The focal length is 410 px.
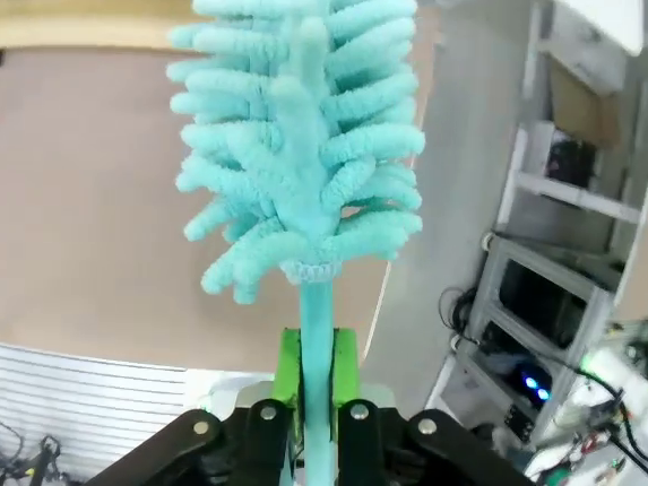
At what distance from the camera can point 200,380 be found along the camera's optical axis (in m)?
0.758

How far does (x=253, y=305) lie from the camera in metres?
0.589

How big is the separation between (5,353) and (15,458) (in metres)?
0.342

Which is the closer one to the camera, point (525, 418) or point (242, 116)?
point (242, 116)

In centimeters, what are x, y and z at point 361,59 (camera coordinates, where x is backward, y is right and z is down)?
(-10.3, 1.0, -5.0)

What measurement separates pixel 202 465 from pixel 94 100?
0.504m

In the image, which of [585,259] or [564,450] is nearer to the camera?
[564,450]

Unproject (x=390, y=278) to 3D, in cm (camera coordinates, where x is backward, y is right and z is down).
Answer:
(-165.2, 27.3, 14.5)

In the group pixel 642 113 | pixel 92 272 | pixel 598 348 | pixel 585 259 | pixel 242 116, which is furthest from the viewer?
pixel 642 113

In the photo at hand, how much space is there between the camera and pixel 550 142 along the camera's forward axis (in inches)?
60.17

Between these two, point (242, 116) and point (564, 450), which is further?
point (564, 450)

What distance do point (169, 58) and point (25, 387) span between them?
2.415 feet

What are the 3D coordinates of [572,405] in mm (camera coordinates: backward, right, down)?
(-1168, 877, 563)

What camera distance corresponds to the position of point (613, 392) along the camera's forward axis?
99.2 centimetres

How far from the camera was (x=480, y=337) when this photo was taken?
168.3cm

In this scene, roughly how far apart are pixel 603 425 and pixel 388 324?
3.410 feet

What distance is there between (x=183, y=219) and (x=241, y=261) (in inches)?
17.29

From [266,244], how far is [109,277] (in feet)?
1.645

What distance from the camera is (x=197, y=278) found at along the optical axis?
0.555 meters

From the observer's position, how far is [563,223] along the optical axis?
5.919ft

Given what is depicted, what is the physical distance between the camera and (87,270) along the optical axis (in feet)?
1.674

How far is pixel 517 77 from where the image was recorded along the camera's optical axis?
1516 mm

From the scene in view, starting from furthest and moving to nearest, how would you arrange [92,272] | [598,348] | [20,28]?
[598,348] → [92,272] → [20,28]
